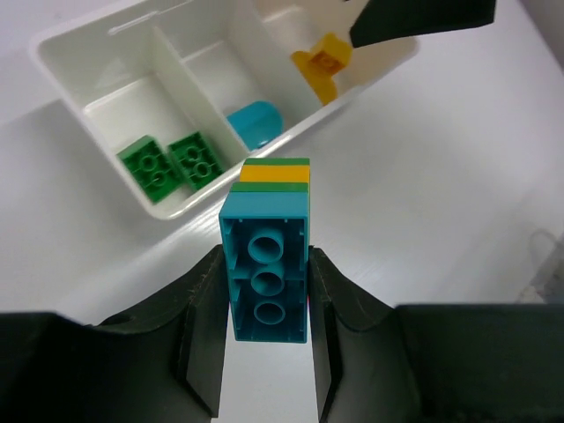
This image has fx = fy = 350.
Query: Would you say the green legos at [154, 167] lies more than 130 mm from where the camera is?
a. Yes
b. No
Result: a
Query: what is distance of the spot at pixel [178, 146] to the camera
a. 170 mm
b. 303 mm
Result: b
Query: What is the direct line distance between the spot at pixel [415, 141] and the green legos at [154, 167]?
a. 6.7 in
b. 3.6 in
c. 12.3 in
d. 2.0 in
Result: c
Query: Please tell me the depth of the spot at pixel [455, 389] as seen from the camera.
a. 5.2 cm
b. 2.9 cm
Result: b
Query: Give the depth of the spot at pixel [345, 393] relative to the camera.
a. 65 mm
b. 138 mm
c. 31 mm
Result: a
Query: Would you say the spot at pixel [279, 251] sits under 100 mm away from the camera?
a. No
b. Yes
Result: a
